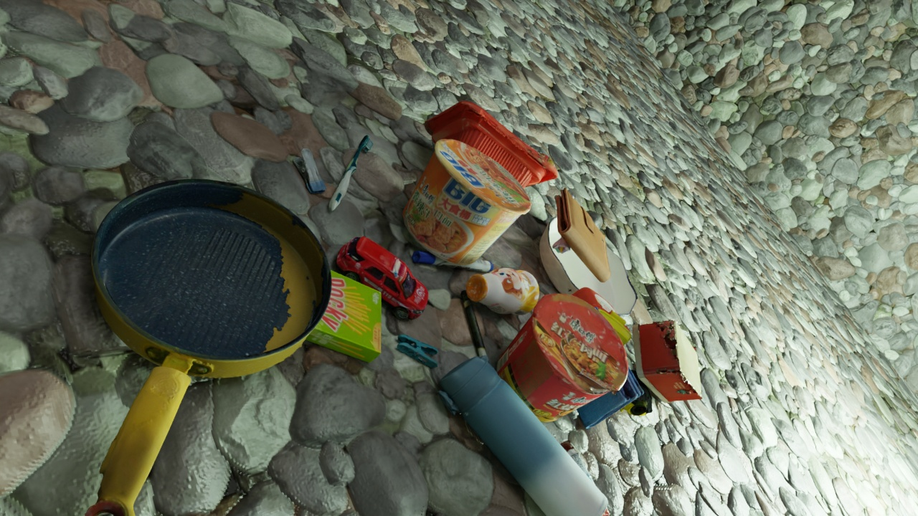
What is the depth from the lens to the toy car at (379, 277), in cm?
75.8
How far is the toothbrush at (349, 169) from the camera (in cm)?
86.4
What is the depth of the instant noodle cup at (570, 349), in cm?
80.6
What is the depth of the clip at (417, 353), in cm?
74.3
